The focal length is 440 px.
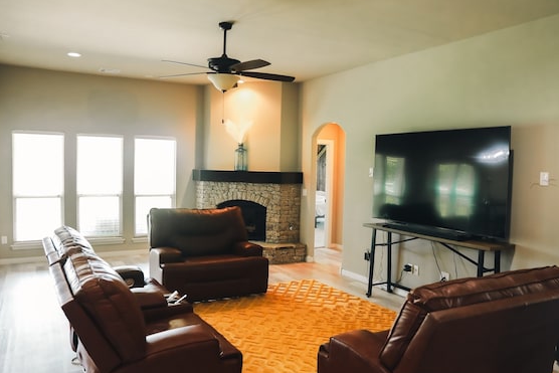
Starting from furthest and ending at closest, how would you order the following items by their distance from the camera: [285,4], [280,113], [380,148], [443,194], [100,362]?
[280,113], [380,148], [443,194], [285,4], [100,362]

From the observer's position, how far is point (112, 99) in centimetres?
717

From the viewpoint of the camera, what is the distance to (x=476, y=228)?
13.3ft

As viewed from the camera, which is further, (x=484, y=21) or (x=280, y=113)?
(x=280, y=113)

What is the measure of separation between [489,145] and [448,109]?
859 millimetres

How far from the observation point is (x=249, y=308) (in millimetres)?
4701

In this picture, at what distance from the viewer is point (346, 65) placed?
19.2 feet

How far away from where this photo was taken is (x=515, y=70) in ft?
13.1

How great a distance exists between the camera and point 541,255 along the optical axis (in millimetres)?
3752

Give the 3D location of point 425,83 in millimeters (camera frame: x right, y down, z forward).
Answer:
(1674, -1173, 4924)

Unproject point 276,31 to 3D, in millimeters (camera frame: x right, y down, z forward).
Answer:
(-24, -1572, 4394)

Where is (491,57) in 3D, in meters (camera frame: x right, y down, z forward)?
(2.08, -1.26, 4.20)

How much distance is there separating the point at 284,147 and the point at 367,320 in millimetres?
3538

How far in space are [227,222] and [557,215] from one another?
3.49 m

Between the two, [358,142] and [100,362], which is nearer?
[100,362]

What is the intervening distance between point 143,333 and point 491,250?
9.99 ft

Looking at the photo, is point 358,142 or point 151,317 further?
point 358,142

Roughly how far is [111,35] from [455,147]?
378 cm

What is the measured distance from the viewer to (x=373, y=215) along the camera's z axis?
5323mm

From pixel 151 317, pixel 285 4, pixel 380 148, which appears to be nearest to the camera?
pixel 151 317

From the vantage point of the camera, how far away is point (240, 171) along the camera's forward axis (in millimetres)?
7282

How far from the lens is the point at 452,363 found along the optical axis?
2.06 m

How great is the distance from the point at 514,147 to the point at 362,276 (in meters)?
2.71
